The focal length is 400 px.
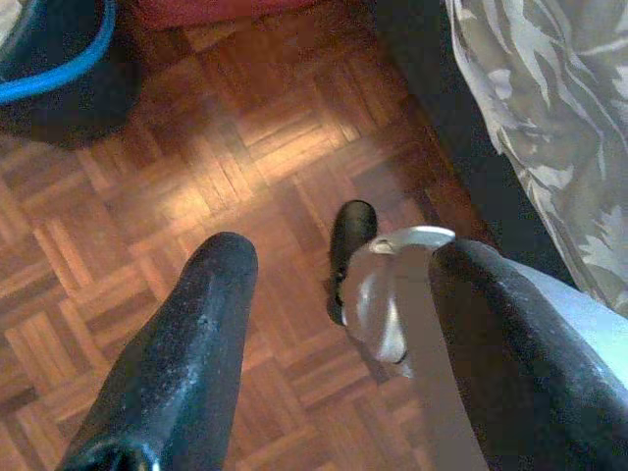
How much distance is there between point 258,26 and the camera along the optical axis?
0.623 m

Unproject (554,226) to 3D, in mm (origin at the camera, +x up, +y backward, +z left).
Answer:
(12, -429, -255)

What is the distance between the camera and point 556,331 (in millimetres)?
64

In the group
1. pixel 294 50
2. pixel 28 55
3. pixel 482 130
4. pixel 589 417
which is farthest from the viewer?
pixel 294 50

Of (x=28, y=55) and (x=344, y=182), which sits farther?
(x=344, y=182)

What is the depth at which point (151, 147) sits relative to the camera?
0.630 meters

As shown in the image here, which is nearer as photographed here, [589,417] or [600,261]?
[589,417]

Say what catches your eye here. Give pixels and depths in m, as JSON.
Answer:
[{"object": "parquet floor", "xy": [226, 147], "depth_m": 0.630}]

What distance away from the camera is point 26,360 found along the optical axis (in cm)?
64.0

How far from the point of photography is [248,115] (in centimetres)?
62.9

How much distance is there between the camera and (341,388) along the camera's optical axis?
656 mm

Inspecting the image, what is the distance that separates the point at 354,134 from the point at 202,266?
585mm

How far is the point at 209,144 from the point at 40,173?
0.279m

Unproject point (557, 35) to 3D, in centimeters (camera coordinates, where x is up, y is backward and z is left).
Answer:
(15.5, -30.4, -18.4)

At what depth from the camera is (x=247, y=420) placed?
0.656 meters

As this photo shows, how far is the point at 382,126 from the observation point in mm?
633

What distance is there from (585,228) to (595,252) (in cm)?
2.9

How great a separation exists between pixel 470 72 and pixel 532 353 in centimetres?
41.5
